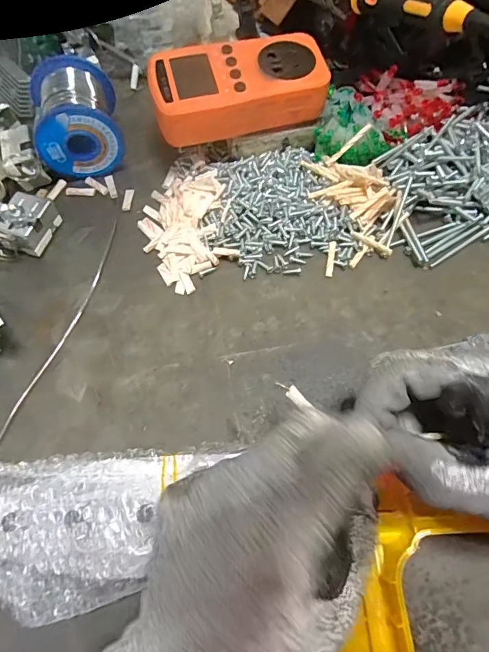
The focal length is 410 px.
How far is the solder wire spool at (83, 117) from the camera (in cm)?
32.8
